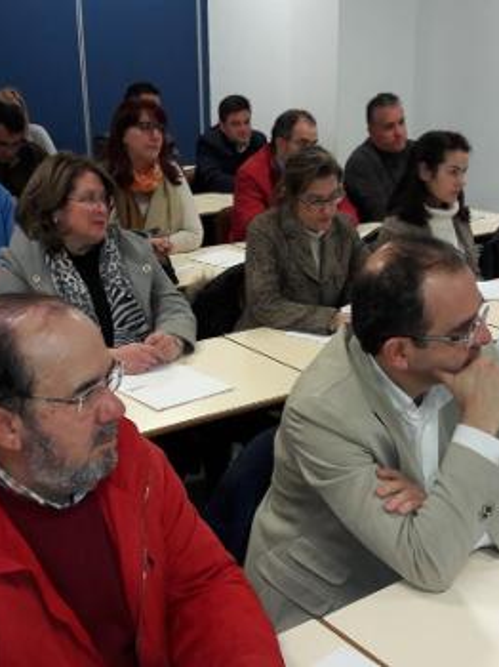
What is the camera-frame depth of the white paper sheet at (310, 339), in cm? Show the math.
Edges: (283, 333), (330, 339)
Real span across the line of sight: about 16.2 cm
Apparent span = sqrt((330 - 283)^2 + (339 - 333)^2) = 47 px
Focal length: about 920 px
Depth = focal length * real span / apparent span = 920 * 16.2 / 47 = 317.1 cm
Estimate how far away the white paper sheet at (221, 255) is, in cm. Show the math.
Edges: (190, 259), (245, 251)
Real span across the line of sight: about 26.6 cm
Apparent span = sqrt((245 - 190)^2 + (259 - 251)^2) = 56 px
Depth = focal length * real span / apparent span = 920 * 26.6 / 56 = 437.0 cm
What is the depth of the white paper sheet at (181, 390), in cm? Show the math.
Edges: (118, 389), (231, 387)
Real span across the line of sight: about 32.6 cm
Apparent span = sqrt((231 - 118)^2 + (389 - 387)^2) = 113 px
Depth = focal length * real span / apparent span = 920 * 32.6 / 113 = 265.4 cm
